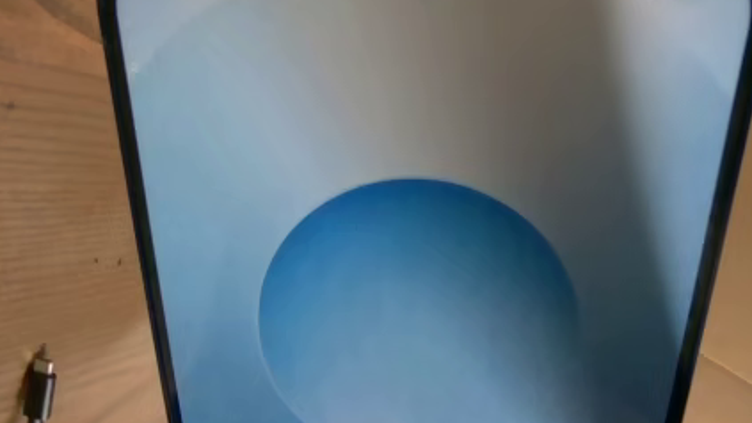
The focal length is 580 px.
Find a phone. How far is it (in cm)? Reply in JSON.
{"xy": [432, 135], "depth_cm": 6.8}
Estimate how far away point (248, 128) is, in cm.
6.8
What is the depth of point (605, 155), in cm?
6.8
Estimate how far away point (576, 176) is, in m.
0.069
